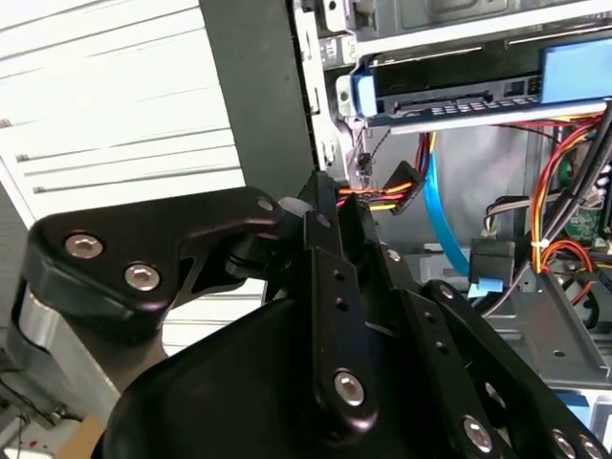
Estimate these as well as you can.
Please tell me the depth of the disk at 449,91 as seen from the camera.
The distance between the camera and the disk at 449,91 comes out to 160 mm.
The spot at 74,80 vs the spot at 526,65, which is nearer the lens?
Looking at the spot at 74,80 and the spot at 526,65, what sits nearer the lens is the spot at 526,65.
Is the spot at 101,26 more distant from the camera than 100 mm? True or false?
True.
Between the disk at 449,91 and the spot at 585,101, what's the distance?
A string stretched from the disk at 449,91 to the spot at 585,101 would measure 53 mm.
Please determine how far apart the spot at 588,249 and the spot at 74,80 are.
The actual distance between the spot at 588,249 and the spot at 74,80 is close to 496 mm.
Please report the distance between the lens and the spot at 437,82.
The spot at 437,82 has a depth from the camera of 160 mm.
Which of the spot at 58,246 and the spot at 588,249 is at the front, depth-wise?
Looking at the spot at 58,246 and the spot at 588,249, what sits nearer the lens is the spot at 58,246.
